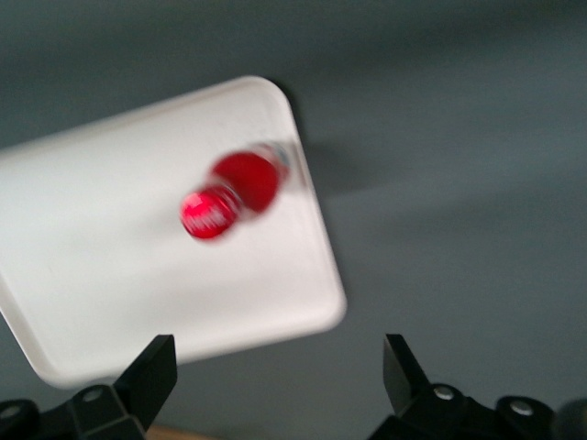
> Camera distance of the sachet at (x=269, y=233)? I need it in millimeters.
I don't see the sachet anywhere in the frame.
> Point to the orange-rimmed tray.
I can't tell, because I don't see any orange-rimmed tray.
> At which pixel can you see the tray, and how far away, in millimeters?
(x=111, y=275), 382 mm
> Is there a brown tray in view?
no
